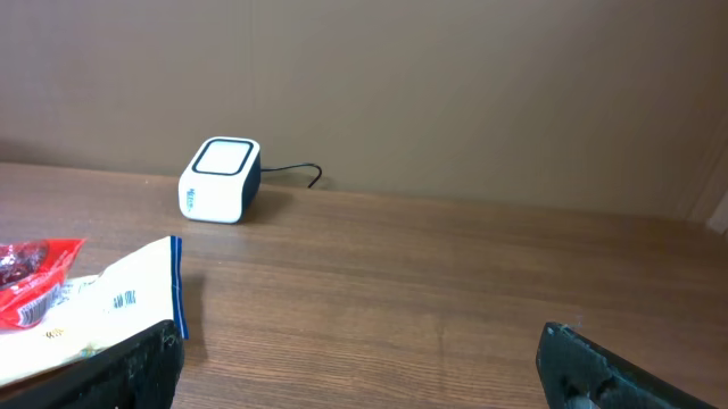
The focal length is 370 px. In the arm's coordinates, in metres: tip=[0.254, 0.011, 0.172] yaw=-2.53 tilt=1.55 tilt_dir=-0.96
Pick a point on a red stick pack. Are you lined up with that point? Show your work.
Red stick pack: at (36, 261)
Where the gripper would land if lowered vertically: below the picture
Gap right in the picture ≈ -0.270 m
Gap up in the picture ≈ 0.189 m
Picture right, in the arm's axes = (cos(yaw), sin(yaw)) = (cos(-2.53), sin(-2.53)) = (-0.819, -0.574)
Picture up, in the arm's axes = (-sin(yaw), cos(yaw)) = (0.574, -0.819)
Move = gap right * picture right + gap up * picture up = -0.270 * (-0.819, -0.574) + 0.189 * (0.574, -0.819) = (0.330, 0.000) m
New position = tip + move = (0.254, 0.011) + (0.330, 0.000) = (0.584, 0.011) m
Distance to move = sqrt(0.330^2 + 0.000^2) = 0.330 m
Lined up (within 0.02 m)? 0.330 >= 0.02, so no
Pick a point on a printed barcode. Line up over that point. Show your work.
Printed barcode: at (125, 299)
Where the gripper would land if lowered vertically: below the picture
Gap right in the picture ≈ -0.183 m
Gap up in the picture ≈ 0.165 m
Picture right, in the arm's axes = (cos(yaw), sin(yaw)) = (cos(-2.53), sin(-2.53)) = (-0.819, -0.574)
Picture up, in the arm's axes = (-sin(yaw), cos(yaw)) = (0.574, -0.819)
Move = gap right * picture right + gap up * picture up = -0.183 * (-0.819, -0.574) + 0.165 * (0.574, -0.819) = (0.245, -0.030) m
New position = tip + move = (0.254, 0.011) + (0.245, -0.030) = (0.499, -0.019) m
Distance to move = sqrt(0.245^2 + (-0.030)^2) = 0.247 m
Already lined up (within 0.02 m)? 0.247 >= 0.02, so no
